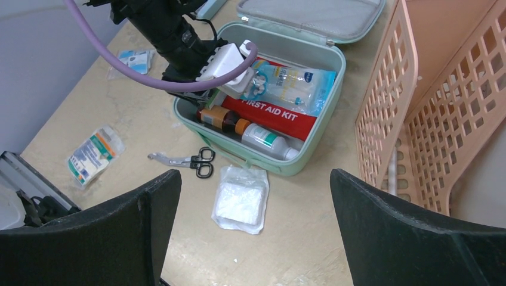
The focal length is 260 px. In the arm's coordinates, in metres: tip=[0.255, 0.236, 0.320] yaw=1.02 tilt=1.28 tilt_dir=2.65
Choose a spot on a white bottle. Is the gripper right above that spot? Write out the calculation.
White bottle: pixel (259, 138)
Spot straight below the gripper: (297, 224)
Gap right in the image ~ -0.051 m
Gap up in the image ~ 0.135 m
Image right, in the arm's axes = (cos(yaw), sin(yaw)) = (cos(1.02), sin(1.02)) = (0.523, 0.852)
Image up, in the arm's axes = (-sin(yaw), cos(yaw)) = (-0.852, 0.523)
Move = gap right * image right + gap up * image up = -0.051 * (0.523, 0.852) + 0.135 * (-0.852, 0.523) = (-0.142, 0.027) m
Target = tip + move = (0.255, 0.236) + (-0.142, 0.027) = (0.113, 0.263) m
Length of the move = sqrt((-0.142)**2 + 0.027**2) = 0.145 m
Lined up (within 0.02 m)? 0.145 >= 0.02, so no
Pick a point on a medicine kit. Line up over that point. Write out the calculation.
Medicine kit: pixel (296, 29)
Spot straight below the gripper: (297, 224)
Gap right in the image ~ 0.025 m
Gap up in the image ~ 0.319 m
Image right, in the arm's axes = (cos(yaw), sin(yaw)) = (cos(1.02), sin(1.02)) = (0.523, 0.852)
Image up, in the arm's axes = (-sin(yaw), cos(yaw)) = (-0.852, 0.523)
Move = gap right * image right + gap up * image up = 0.025 * (0.523, 0.852) + 0.319 * (-0.852, 0.523) = (-0.259, 0.188) m
Target = tip + move = (0.255, 0.236) + (-0.259, 0.188) = (-0.004, 0.424) m
Length of the move = sqrt((-0.259)**2 + 0.188**2) = 0.320 m
Lined up before moving (within 0.02 m)? 0.320 >= 0.02, so no
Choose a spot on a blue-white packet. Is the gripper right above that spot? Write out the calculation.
Blue-white packet: pixel (292, 87)
Spot straight below the gripper: (297, 224)
Gap right in the image ~ 0.009 m
Gap up in the image ~ 0.234 m
Image right, in the arm's axes = (cos(yaw), sin(yaw)) = (cos(1.02), sin(1.02)) = (0.523, 0.852)
Image up, in the arm's axes = (-sin(yaw), cos(yaw)) = (-0.852, 0.523)
Move = gap right * image right + gap up * image up = 0.009 * (0.523, 0.852) + 0.234 * (-0.852, 0.523) = (-0.195, 0.130) m
Target = tip + move = (0.255, 0.236) + (-0.195, 0.130) = (0.060, 0.366) m
Length of the move = sqrt((-0.195)**2 + 0.130**2) = 0.234 m
Lined up (within 0.02 m)? 0.234 >= 0.02, so no
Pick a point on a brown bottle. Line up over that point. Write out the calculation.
Brown bottle: pixel (218, 116)
Spot straight below the gripper: (297, 224)
Gap right in the image ~ -0.125 m
Gap up in the image ~ 0.184 m
Image right, in the arm's axes = (cos(yaw), sin(yaw)) = (cos(1.02), sin(1.02)) = (0.523, 0.852)
Image up, in the arm's axes = (-sin(yaw), cos(yaw)) = (-0.852, 0.523)
Move = gap right * image right + gap up * image up = -0.125 * (0.523, 0.852) + 0.184 * (-0.852, 0.523) = (-0.222, -0.010) m
Target = tip + move = (0.255, 0.236) + (-0.222, -0.010) = (0.033, 0.226) m
Length of the move = sqrt((-0.222)**2 + (-0.010)**2) = 0.222 m
Lined up before moving (within 0.02 m)? 0.222 >= 0.02, so no
